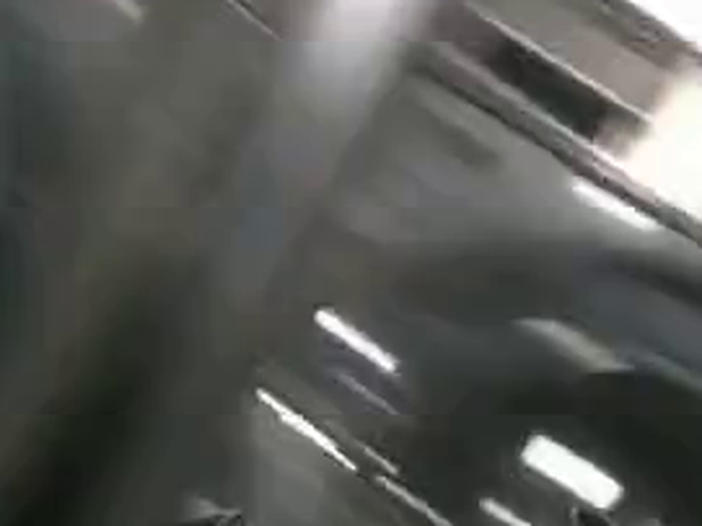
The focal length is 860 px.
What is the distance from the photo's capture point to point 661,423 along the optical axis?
2.187 feet

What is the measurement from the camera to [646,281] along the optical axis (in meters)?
0.674

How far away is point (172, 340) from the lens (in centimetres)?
66.0

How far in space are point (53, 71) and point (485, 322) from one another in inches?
15.14

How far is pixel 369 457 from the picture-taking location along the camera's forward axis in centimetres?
66.1

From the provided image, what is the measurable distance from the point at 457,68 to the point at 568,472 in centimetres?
33.3

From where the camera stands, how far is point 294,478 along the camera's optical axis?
0.657 meters

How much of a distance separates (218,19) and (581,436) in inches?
17.15

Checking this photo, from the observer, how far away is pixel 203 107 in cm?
67.5

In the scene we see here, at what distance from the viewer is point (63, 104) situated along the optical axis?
2.196 ft

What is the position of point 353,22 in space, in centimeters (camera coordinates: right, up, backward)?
(0.3, 18.8, -69.0)

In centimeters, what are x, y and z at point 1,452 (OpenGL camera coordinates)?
(-26.0, -14.1, -63.6)

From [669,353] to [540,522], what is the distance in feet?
0.553

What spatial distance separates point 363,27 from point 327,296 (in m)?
0.214

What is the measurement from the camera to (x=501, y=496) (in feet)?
2.181

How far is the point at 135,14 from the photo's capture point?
0.668 meters

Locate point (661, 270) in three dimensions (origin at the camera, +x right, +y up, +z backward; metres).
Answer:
(0.247, -0.007, -0.674)

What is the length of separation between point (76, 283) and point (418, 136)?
11.34 inches
